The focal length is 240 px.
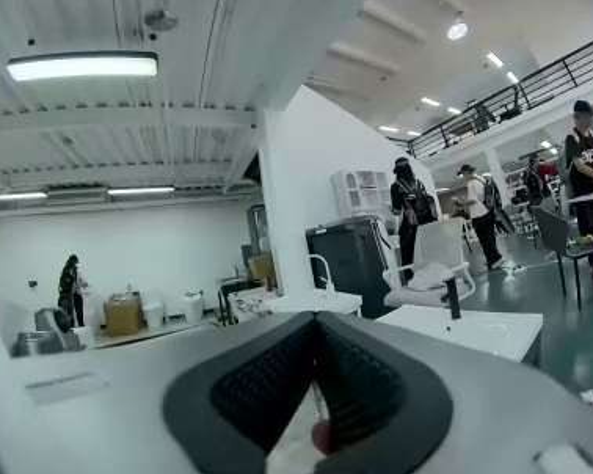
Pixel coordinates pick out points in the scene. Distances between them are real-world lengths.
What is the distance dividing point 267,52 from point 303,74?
1.243ft

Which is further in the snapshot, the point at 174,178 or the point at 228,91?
the point at 174,178

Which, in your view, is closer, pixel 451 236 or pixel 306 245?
pixel 451 236

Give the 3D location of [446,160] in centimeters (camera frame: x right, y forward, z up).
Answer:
(406.3, 544.2, 196.0)

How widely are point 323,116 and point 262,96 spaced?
5.625 ft

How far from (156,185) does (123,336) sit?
2.83m

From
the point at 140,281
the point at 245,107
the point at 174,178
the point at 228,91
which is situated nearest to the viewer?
the point at 228,91

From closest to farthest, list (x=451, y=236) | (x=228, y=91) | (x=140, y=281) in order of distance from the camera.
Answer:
(x=451, y=236), (x=228, y=91), (x=140, y=281)

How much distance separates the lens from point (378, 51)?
5182 millimetres

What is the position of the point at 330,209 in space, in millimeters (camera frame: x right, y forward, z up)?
(492, 3411, 396)

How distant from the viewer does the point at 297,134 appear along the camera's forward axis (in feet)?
10.74

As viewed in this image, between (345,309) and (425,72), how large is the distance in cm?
726.3

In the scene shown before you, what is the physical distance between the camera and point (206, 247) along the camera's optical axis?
5147mm

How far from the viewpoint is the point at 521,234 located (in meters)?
3.99

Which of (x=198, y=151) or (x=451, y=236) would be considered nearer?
(x=451, y=236)

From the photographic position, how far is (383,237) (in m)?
2.13

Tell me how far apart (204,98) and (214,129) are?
2.254 ft

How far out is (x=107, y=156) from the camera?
290.8 cm

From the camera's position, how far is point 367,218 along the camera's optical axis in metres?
2.04

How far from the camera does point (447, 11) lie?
350.1 centimetres

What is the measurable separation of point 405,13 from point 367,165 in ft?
14.18

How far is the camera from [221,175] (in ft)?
13.81

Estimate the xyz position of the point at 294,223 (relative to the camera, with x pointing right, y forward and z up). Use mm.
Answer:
(-23, 2211, 123)
